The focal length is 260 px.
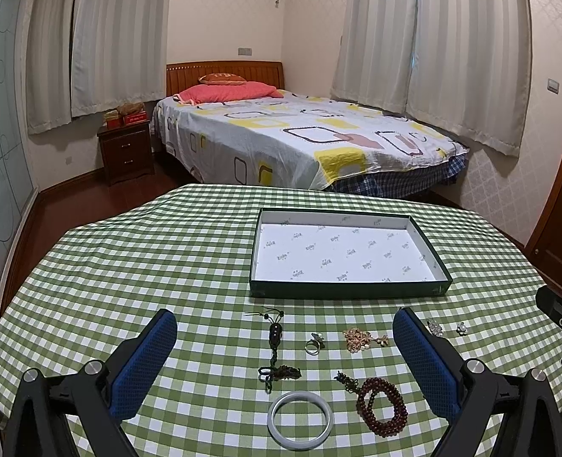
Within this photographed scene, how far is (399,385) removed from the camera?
0.253 metres

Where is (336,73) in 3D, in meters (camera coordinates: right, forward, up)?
(0.501, 2.082, 1.439)

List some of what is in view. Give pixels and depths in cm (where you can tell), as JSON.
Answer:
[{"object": "dark cord pendant", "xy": [275, 338]}, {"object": "green checked cloth", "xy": [137, 279], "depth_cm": 38.7}, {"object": "gold chain", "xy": [357, 339]}, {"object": "dark red bead bracelet", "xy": [382, 406]}, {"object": "bed", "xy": [298, 143], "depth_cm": 82.4}, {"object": "shallow dark green box", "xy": [349, 291], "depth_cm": 36.4}]

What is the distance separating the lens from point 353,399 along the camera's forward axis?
0.795ft

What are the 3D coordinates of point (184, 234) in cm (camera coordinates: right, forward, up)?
(-19.4, 50.0, -1.1)

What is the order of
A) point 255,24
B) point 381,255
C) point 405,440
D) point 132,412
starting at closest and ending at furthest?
point 132,412, point 405,440, point 381,255, point 255,24

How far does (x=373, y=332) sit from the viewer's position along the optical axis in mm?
325

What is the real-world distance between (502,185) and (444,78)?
2.762 ft

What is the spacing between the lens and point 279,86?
277.6 cm

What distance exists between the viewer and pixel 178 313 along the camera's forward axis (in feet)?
1.111

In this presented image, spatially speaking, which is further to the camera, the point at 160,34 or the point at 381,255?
the point at 160,34

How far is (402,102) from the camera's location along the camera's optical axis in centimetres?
171.9

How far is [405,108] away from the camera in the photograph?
172.9 centimetres

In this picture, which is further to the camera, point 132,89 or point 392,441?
point 132,89

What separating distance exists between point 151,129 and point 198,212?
2.052 metres

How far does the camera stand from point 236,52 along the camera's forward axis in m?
2.336

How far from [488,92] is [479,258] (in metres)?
1.462

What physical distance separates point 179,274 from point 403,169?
97.4 centimetres
